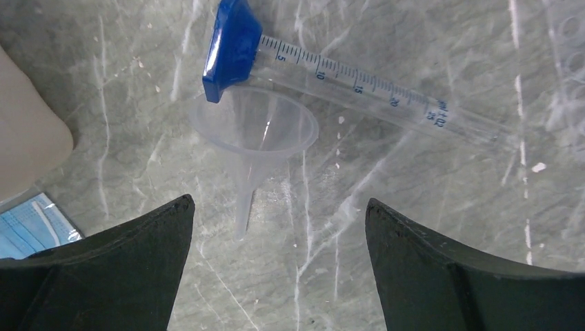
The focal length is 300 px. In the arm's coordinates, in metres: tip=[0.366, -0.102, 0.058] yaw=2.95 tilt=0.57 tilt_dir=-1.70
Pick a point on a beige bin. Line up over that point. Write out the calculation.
Beige bin: pixel (35, 134)
Going straight down, the gripper lands at: (285, 171)
Gap right in the image: about -0.133 m
Gap up in the image: about 0.029 m
Image right, in the arm's axes = (cos(yaw), sin(yaw)) = (cos(2.95), sin(2.95)) = (-0.982, 0.190)
Image up, in the arm's axes = (-sin(yaw), cos(yaw)) = (-0.190, -0.982)
Move = gap right * image right + gap up * image up = -0.133 * (-0.982, 0.190) + 0.029 * (-0.190, -0.982) = (0.125, -0.054) m
New position = tip + move = (0.366, -0.102) + (0.125, -0.054) = (0.491, -0.156) m
Length of the move = sqrt(0.125^2 + (-0.054)^2) = 0.136 m
Lined up before the move (within 0.02 m)? 0.136 >= 0.02, so no
